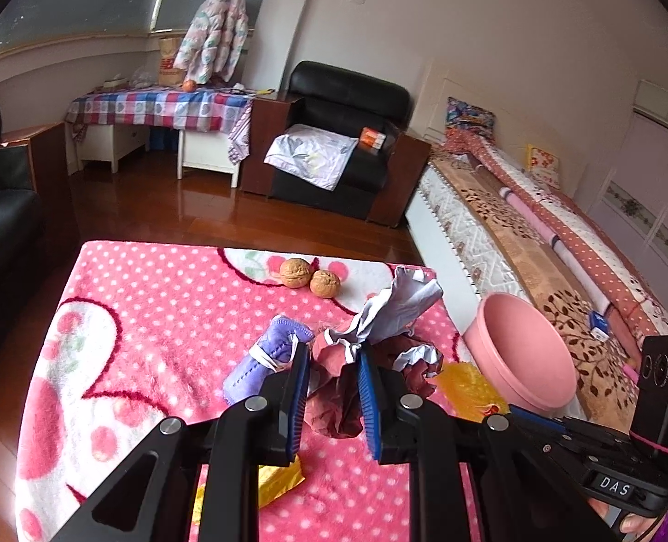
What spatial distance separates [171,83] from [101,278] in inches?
65.78

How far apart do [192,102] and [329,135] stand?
30.37 inches

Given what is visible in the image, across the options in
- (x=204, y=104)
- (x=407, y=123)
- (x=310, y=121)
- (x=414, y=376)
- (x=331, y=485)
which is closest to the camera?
(x=414, y=376)

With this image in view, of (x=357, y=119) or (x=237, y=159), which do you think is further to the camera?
(x=357, y=119)

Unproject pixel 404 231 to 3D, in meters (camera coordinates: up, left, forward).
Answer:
(0.235, -0.415, 1.632)

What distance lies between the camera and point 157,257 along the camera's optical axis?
0.305 m

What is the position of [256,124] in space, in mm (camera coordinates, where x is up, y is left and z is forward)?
(722, 380, 1225)

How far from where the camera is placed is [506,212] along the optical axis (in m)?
0.916

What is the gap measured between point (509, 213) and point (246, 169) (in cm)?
126.5

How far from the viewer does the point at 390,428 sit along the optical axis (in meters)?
0.069

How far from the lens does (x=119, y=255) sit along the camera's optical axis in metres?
0.286

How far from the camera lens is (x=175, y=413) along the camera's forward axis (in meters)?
0.192

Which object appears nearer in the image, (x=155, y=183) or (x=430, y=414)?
(x=430, y=414)

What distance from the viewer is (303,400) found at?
0.299ft

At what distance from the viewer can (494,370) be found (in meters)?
0.305

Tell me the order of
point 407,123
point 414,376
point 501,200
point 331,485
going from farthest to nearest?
point 407,123
point 501,200
point 331,485
point 414,376

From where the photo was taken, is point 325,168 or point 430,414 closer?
point 430,414

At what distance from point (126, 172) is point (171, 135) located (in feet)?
1.468

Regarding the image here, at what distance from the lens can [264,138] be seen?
1272 mm

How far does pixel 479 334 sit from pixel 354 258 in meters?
0.995

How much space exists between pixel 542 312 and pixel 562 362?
0.215m

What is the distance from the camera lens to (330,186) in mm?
1373

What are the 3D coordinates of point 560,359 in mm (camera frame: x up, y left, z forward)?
(-153, -400, 364)
